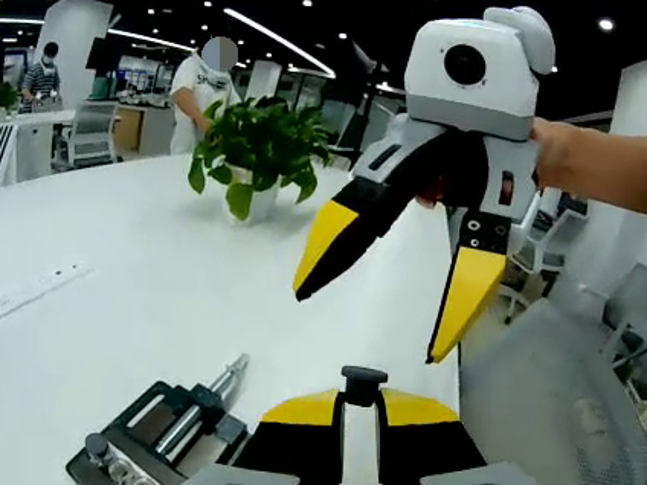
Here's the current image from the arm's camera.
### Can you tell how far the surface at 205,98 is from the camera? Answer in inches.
58.6

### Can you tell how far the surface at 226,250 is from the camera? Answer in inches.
24.2

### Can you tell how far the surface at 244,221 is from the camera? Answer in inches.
29.7

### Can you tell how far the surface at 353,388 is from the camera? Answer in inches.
4.5

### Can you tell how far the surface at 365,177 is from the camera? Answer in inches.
6.5

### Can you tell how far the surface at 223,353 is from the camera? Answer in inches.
14.3

